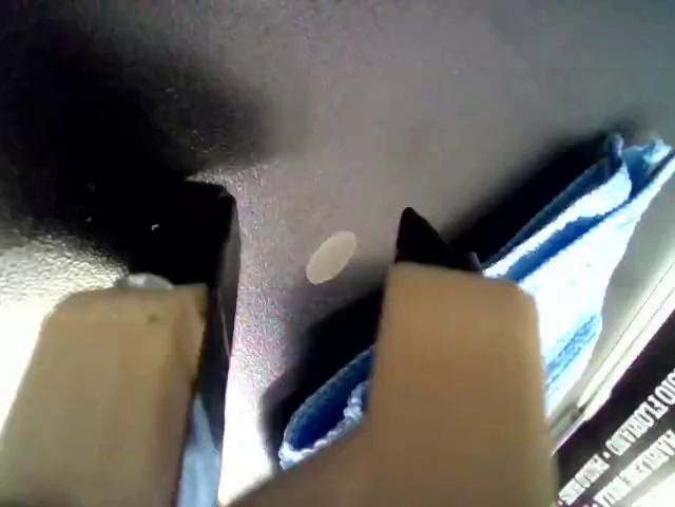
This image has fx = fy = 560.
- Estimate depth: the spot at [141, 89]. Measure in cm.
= 10.9
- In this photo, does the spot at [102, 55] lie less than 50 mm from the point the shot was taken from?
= no
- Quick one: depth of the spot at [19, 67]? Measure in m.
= 0.094
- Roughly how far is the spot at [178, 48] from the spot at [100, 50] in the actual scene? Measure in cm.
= 1.5
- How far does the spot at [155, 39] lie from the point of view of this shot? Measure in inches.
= 4.1
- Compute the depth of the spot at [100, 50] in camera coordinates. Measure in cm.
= 10.0
